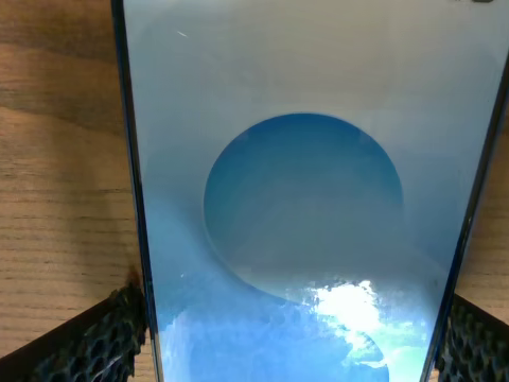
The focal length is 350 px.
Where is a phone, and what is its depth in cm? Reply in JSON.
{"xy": [314, 106], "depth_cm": 6.9}
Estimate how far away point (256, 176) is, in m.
0.074
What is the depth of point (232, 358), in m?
0.091
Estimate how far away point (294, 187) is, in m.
0.075
